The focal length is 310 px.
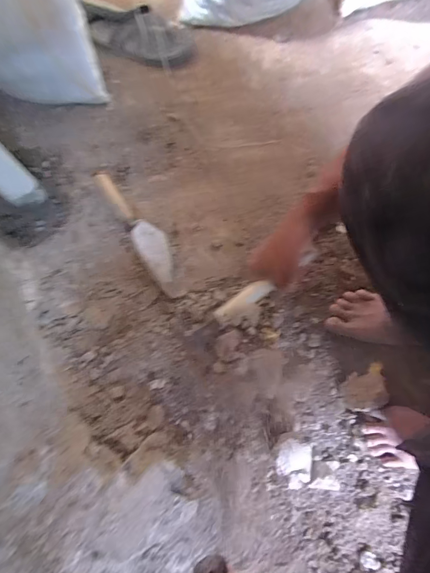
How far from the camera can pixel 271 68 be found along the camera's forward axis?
73.9 centimetres

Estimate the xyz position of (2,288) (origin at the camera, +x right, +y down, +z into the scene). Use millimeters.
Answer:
(-318, 4, 464)

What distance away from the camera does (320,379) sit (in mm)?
569

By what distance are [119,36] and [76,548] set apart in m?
0.94

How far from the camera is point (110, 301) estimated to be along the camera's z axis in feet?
1.88

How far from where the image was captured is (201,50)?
73.6cm

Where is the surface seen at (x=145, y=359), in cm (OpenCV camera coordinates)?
(-12.4, 13.0, 55.3)

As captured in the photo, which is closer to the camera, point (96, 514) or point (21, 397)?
point (96, 514)

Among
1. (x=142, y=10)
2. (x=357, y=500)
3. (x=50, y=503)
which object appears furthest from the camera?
(x=142, y=10)

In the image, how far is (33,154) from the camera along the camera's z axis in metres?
0.66

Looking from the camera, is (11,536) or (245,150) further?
(245,150)

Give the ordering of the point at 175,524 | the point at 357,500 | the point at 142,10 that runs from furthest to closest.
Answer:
the point at 142,10 > the point at 357,500 > the point at 175,524

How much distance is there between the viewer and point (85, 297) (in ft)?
1.85

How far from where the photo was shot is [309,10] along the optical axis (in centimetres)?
74.4

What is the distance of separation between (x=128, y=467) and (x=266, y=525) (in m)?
0.26

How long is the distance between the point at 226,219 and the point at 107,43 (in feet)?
1.67

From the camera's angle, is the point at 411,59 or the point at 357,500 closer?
the point at 357,500

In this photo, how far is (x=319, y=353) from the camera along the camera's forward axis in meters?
0.58

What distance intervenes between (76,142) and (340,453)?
81.1 centimetres

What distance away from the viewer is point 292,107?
710 millimetres

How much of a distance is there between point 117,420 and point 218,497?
191 millimetres

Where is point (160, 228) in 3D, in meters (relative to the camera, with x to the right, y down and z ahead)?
(-0.110, -0.118, 0.626)

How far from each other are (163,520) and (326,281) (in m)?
0.47
